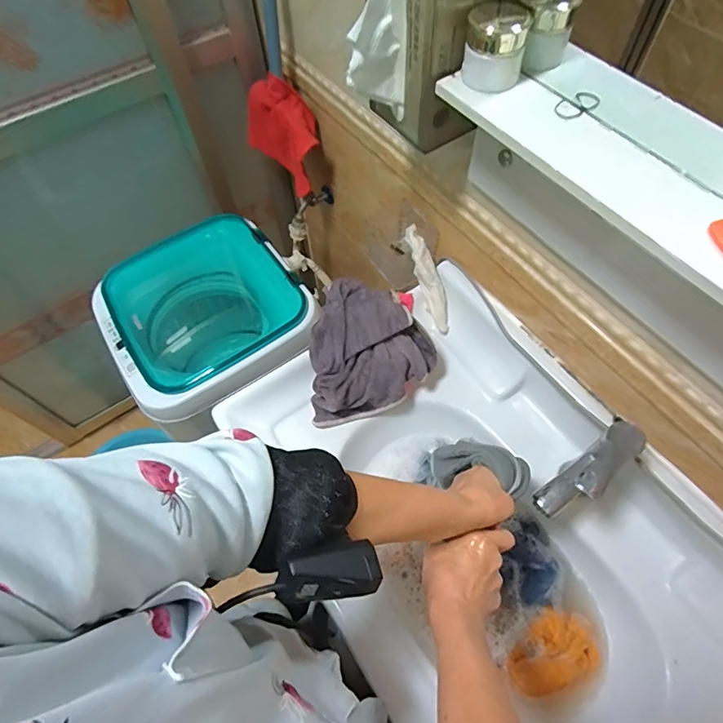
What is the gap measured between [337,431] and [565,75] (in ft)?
1.836

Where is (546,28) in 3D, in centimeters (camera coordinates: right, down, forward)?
(19.3, -34.8, 49.2)

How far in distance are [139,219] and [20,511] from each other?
120.7 cm

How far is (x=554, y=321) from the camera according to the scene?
2.320 ft

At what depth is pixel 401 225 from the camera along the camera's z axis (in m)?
0.912

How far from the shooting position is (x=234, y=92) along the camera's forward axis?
1.136 meters

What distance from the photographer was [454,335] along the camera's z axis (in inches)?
32.94

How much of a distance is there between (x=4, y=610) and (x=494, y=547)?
40.5 centimetres

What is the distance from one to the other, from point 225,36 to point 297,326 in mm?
672

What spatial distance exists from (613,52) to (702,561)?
243.4 centimetres

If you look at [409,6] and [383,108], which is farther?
[383,108]

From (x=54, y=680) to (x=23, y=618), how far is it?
26 millimetres

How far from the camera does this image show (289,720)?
10.71 inches

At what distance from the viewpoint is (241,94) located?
1149mm

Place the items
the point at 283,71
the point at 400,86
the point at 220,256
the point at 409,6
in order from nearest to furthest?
1. the point at 409,6
2. the point at 400,86
3. the point at 283,71
4. the point at 220,256

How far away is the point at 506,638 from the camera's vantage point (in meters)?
0.664

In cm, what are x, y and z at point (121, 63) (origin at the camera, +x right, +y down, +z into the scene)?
(-46.2, -57.4, 90.5)

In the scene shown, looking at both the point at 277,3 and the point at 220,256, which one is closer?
the point at 277,3

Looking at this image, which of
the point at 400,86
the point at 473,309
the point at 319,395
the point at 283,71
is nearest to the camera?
the point at 400,86

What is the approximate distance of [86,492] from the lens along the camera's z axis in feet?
0.727

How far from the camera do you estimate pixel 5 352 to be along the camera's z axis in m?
1.175

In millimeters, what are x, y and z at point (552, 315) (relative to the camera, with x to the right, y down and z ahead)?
(273, -66, 675)

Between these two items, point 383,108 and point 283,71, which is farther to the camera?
point 283,71
